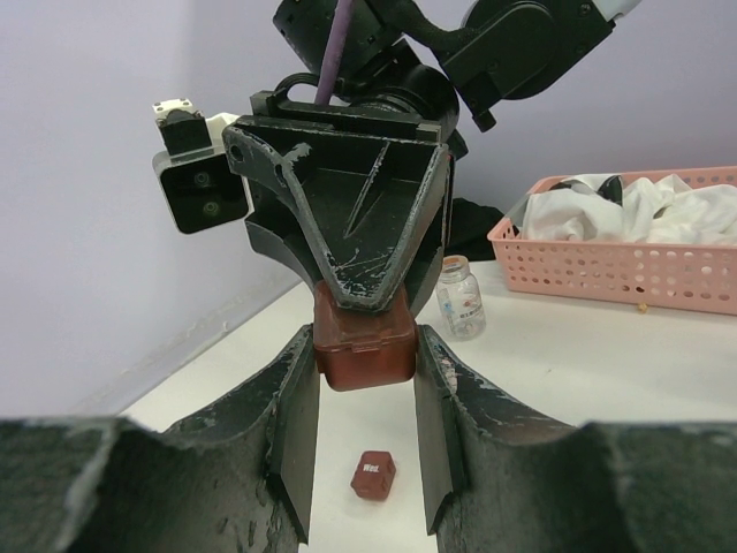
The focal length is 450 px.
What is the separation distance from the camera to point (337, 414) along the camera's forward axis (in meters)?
0.490

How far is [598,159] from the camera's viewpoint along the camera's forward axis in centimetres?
68.9

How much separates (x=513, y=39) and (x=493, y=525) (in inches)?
8.78

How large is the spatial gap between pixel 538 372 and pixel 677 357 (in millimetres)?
127

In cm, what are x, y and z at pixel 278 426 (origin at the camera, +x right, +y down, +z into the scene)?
(-1.7, 2.6, 7.6)

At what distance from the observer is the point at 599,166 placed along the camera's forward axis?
693mm

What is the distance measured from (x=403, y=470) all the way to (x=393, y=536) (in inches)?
2.37

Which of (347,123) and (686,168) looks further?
(686,168)

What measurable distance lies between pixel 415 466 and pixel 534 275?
287 mm

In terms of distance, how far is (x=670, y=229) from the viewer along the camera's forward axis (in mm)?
508

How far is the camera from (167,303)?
2.295 ft

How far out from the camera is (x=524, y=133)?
741 mm

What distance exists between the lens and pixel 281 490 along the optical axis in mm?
77

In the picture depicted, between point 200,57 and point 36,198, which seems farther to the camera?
point 200,57

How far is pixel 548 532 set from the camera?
0.150 feet

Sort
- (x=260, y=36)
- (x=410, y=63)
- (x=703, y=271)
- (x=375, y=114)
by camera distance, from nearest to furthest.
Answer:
(x=375, y=114) < (x=410, y=63) < (x=703, y=271) < (x=260, y=36)

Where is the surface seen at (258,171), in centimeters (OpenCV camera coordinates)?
(-5.0, -4.5, 19.3)
